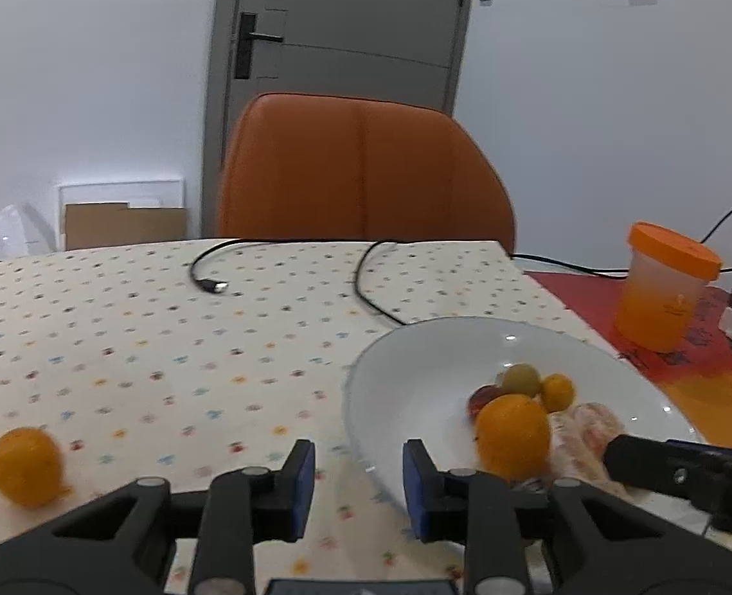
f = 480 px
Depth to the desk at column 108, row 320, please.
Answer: 32.5 cm
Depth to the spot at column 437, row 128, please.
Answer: 73.1 cm
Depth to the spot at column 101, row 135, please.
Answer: 139.4 cm
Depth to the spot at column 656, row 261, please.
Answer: 38.3 cm
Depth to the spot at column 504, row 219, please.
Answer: 74.4 cm
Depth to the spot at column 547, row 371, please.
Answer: 30.2 cm
